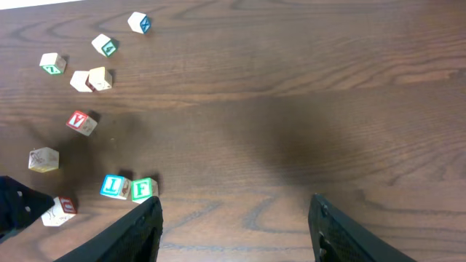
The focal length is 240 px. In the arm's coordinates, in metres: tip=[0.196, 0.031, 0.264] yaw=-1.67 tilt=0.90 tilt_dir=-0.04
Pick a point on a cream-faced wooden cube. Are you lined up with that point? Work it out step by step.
Cream-faced wooden cube: pixel (44, 156)
Spot straight below the gripper: (246, 239)
Gap right in the picture: about -0.325 m
Gap up in the picture: about 0.119 m
Picture right, in the arm's axes = (cos(yaw), sin(yaw)) = (cos(-1.67), sin(-1.67)) = (-0.099, -0.995)
Picture up, in the arm's axes = (-sin(yaw), cos(yaw)) = (0.995, -0.099)
Move = gap right * picture right + gap up * picture up = -0.325 * (-0.099, -0.995) + 0.119 * (0.995, -0.099) = (0.151, 0.312) m
New position = tip + move = (0.196, 0.031) + (0.151, 0.312) = (0.347, 0.343) m
Length of the move = sqrt(0.151^2 + 0.312^2) = 0.347 m
Lined up (within 0.02 m)? 0.347 >= 0.02, so no
